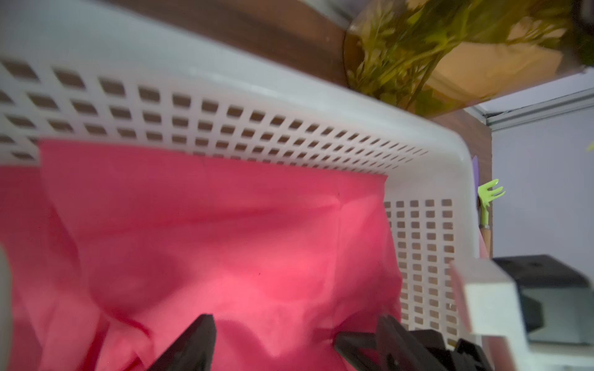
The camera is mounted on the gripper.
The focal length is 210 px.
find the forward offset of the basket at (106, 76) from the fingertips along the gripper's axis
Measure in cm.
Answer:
2.0 cm
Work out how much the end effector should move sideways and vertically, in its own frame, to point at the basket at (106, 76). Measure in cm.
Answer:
6.6 cm left, 9.1 cm up
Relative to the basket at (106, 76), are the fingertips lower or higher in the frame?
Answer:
lower
